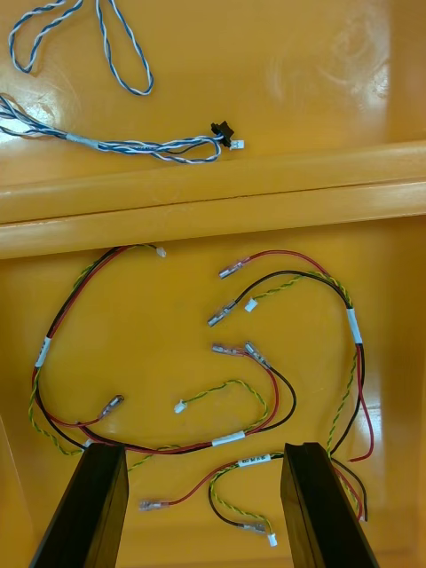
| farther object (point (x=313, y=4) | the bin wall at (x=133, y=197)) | point (x=313, y=4) |
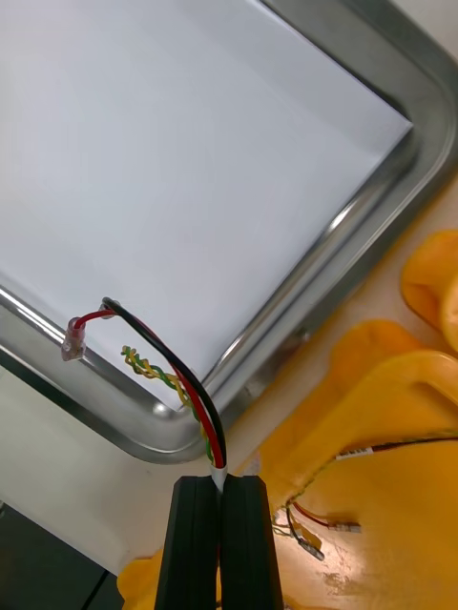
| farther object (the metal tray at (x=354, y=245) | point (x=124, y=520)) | point (x=124, y=520) |
